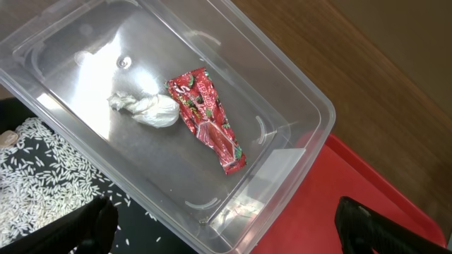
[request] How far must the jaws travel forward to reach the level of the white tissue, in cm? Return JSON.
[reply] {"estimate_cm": 15.7}
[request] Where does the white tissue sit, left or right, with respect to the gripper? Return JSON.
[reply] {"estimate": "left"}
